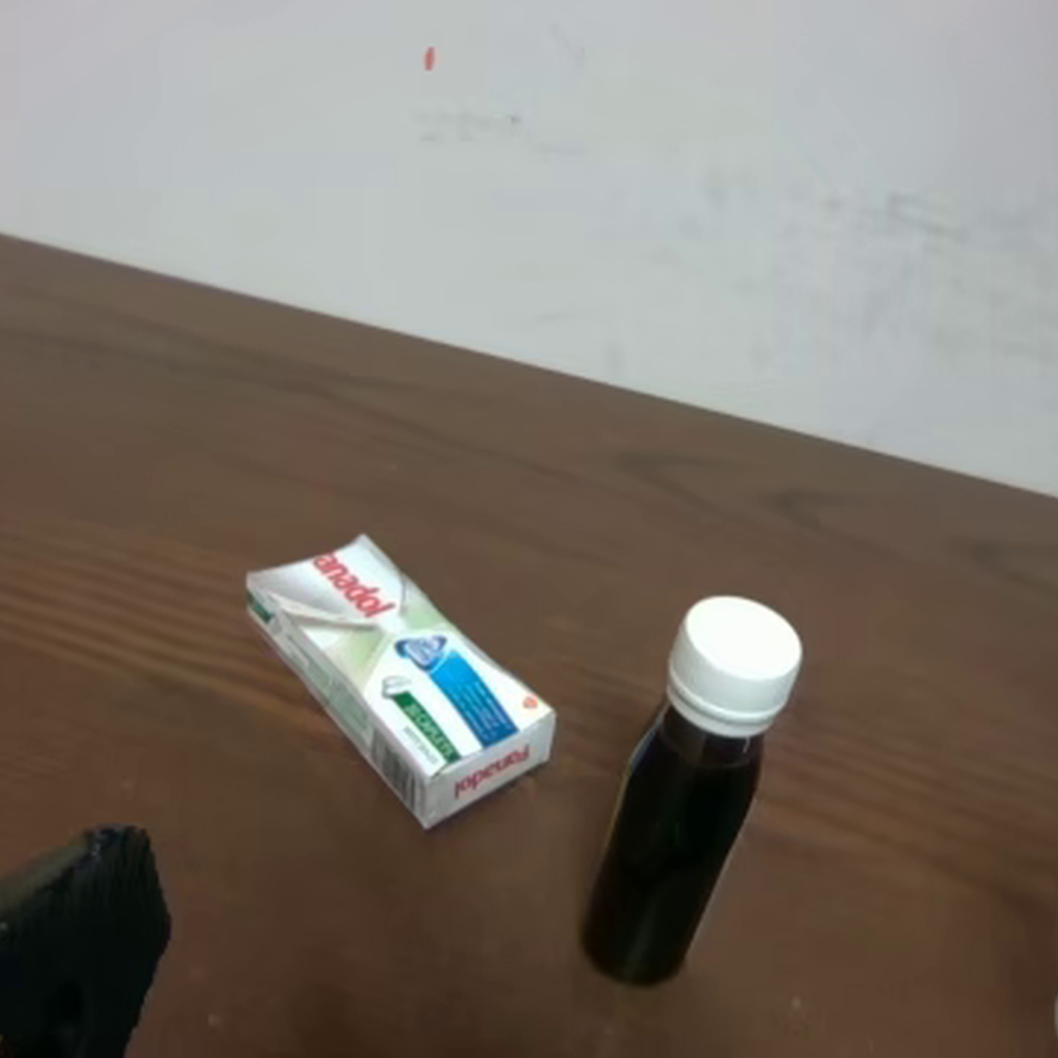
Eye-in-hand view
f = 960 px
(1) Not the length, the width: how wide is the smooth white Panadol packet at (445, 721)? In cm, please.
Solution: 5
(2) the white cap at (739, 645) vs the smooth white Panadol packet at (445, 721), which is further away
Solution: smooth white Panadol packet
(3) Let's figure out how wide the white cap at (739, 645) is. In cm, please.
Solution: 3
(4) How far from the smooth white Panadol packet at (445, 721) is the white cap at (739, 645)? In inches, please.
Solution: 4
